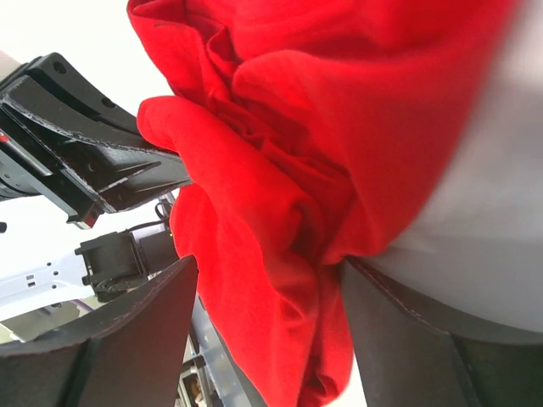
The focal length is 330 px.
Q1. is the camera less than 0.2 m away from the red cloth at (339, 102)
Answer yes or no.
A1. Yes

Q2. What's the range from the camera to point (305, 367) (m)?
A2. 0.156

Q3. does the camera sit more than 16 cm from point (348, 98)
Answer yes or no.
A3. No

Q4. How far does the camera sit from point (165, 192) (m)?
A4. 0.239

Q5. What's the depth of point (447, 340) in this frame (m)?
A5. 0.061

